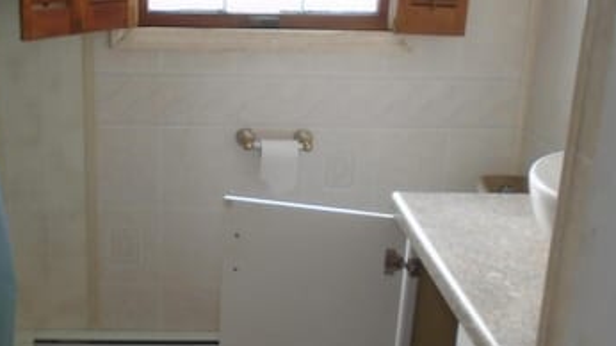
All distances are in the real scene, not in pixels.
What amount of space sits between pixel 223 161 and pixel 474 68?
2.54 feet

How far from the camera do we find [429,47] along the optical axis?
8.31 ft

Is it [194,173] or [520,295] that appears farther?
[194,173]

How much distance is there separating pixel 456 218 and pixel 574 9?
2.46ft

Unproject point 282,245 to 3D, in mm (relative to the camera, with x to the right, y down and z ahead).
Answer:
(-61, 168, 2028)

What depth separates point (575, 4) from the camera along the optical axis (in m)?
2.34

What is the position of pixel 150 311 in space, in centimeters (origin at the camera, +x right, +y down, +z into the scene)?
(-49, 43, 266)

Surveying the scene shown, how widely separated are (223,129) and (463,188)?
75cm

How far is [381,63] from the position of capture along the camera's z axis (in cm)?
253

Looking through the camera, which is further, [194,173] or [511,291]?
[194,173]

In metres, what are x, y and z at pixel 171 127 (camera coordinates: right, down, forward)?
(-0.40, -0.13, 2.49)

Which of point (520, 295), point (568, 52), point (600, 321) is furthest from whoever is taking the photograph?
point (568, 52)

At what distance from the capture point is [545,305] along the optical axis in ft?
2.66

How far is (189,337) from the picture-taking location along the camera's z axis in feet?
8.78

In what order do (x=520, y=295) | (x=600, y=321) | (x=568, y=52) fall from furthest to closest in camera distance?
(x=568, y=52) > (x=520, y=295) > (x=600, y=321)

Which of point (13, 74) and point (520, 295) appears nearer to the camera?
point (520, 295)

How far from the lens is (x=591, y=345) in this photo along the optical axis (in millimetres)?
686

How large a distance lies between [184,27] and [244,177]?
473mm

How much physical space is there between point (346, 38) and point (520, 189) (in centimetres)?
66

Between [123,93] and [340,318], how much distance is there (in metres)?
0.91

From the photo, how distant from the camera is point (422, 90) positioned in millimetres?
2566

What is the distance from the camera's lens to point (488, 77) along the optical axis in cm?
258

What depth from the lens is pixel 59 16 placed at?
2228 millimetres
